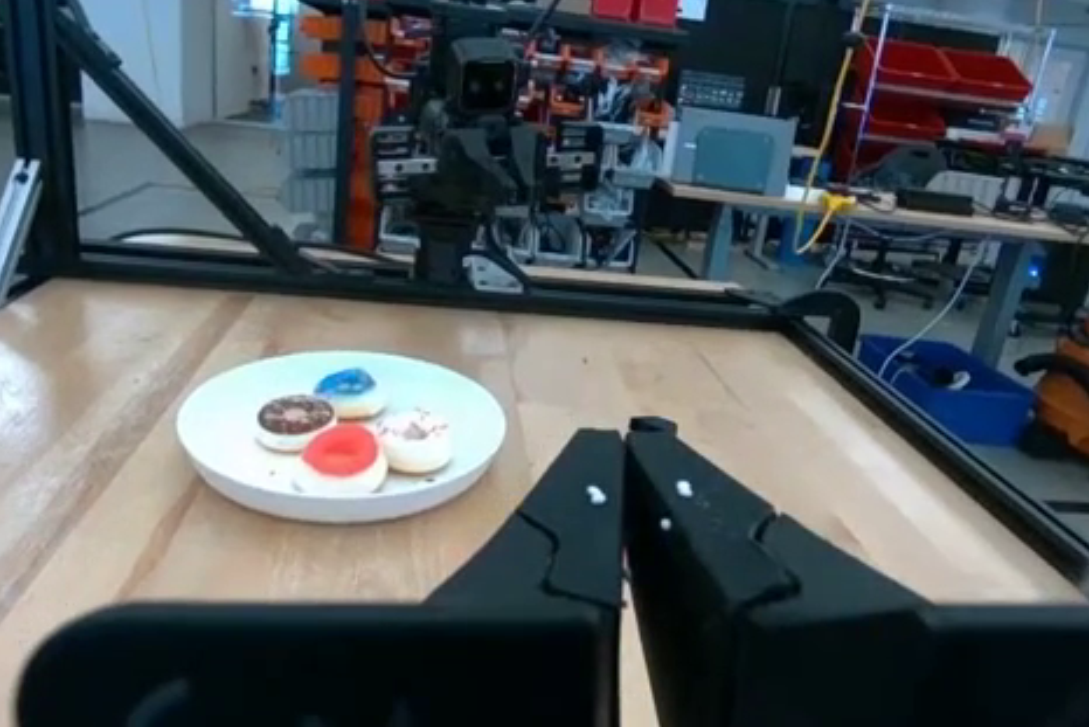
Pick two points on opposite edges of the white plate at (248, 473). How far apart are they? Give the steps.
Actual size ≈ 18.6 cm
Opposite edges: (181, 437), (503, 437)
Size in pixels = 503 − 181 = 322 px
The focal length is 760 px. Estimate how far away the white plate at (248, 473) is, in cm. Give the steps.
Distance = focal length × actual size ÷ size in pixels = 760 × 18.6 ÷ 322 = 43.9 cm
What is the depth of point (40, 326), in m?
0.60
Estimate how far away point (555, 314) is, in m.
0.79
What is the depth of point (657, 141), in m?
2.42
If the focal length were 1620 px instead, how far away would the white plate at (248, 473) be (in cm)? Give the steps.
Distance = focal length × actual size ÷ size in pixels = 1620 × 18.6 ÷ 322 = 93.6 cm
